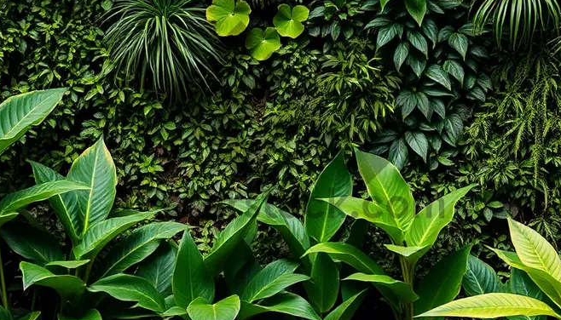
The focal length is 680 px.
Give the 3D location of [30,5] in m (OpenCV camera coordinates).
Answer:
(-1.52, -0.94, 4.12)

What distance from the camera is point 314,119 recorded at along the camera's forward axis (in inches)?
155

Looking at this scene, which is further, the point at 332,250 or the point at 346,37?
the point at 346,37

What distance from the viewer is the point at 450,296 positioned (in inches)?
130

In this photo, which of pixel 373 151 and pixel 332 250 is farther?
pixel 373 151

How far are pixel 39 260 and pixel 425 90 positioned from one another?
2.24m

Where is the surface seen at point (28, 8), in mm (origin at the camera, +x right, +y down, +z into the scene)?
(-1525, -923, 4122)

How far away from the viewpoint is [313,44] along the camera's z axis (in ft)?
13.4

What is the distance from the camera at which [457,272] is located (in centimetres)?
334

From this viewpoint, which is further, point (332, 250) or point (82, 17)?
point (82, 17)

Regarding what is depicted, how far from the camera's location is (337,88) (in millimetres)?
3825

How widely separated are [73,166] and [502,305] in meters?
2.27

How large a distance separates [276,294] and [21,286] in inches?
54.5

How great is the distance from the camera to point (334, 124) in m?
3.86

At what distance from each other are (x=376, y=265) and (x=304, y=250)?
367mm

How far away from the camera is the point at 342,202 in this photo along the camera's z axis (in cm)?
344

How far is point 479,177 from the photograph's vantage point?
379 cm

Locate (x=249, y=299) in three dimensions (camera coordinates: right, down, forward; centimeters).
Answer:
(-15, 66, 333)

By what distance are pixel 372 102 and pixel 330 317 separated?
1.25m

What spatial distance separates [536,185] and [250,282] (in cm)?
167

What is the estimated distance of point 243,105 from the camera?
159 inches
